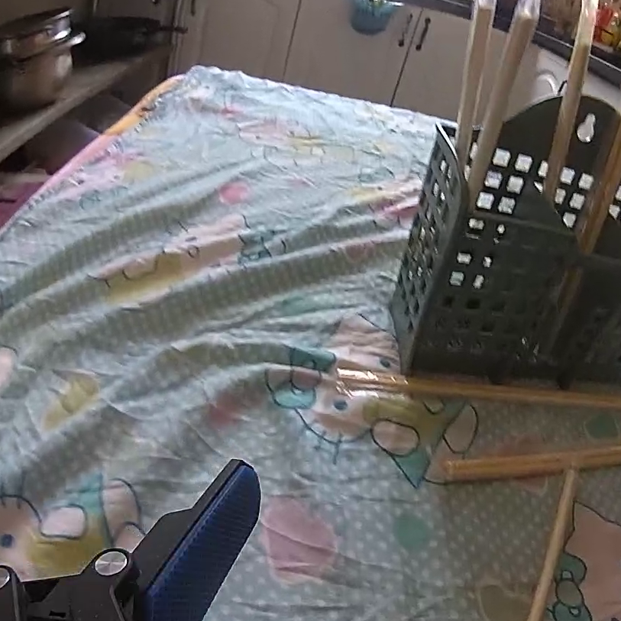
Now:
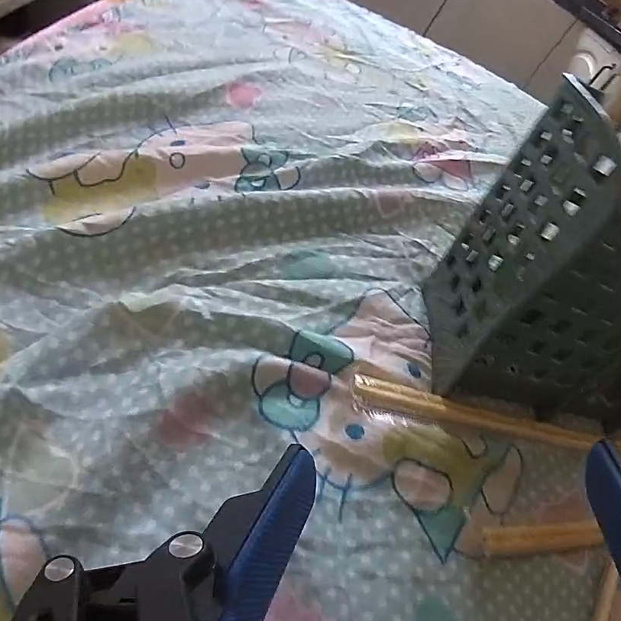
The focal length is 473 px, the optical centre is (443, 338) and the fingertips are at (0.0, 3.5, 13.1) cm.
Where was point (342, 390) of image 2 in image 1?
[329, 380]
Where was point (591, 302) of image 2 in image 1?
[484, 279]
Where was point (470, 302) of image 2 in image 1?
[411, 304]
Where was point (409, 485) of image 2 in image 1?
[384, 437]
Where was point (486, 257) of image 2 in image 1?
[415, 270]
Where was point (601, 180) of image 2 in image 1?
[453, 194]
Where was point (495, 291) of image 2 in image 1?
[421, 291]
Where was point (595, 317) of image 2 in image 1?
[494, 290]
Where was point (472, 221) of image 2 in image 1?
[407, 248]
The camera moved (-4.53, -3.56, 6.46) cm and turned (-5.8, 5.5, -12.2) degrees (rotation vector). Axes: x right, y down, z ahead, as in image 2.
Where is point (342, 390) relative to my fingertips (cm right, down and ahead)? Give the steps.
Same point in image 1: (329, 380)
Lens distortion: small
Corrected for the turn = (329, 380) rotated by (5.8, -5.5, 12.2) degrees = (279, 302)
Parallax in y = 302 - 390 = -88 px
Pixels from centre = 302 - 338 = -36 px
Depth = (focal length * move down - pixels from centre * move ahead) / parallax = (473 * (-3.56) - (-36) * 6.46) / (-88) = (-1683.88 - (-232.56)) / (-88) = -1451.32 / (-88) = 16.5 cm
Right of the camera = (x - centre x) * depth / focal length = (342 - 443) * 16.5 / 473 = -3.5 cm
Down from the camera = (y - centre y) * depth / focal length = (390 - 338) * 16.5 / 473 = 1.8 cm
From the fingertips = (right, down, depth) - fingertips = (-3.5, 1.8, 16.5) - (0.0, 3.5, 13.1) = (-3.5, -1.7, 3.4) cm
Between the fingers? no
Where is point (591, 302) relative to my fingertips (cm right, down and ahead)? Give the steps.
Same point in image 1: (484, 279)
Lens distortion: small
Corrected for the turn = (484, 279) rotated by (5.8, -5.5, 12.2) degrees = (456, 236)
Parallax in x = 456 - 591 = -135 px
Pixels from centre = 456 - 443 = 13 px
Depth = (focal length * move right - pixels from centre * move ahead) / parallax = (473 * (-4.53) - 13 * 6.46) / (-135) = (-2142.69 - 83.98) / (-135) = -2226.67 / (-135) = 16.5 cm
Right of the camera ~ 5.3 cm
Down from the camera ~ -1.3 cm
From the fingertips = (right, down, depth) - fingertips = (5.3, -1.3, 16.5) - (0.0, 3.5, 13.1) = (5.3, -4.8, 3.4) cm
Between the fingers? no
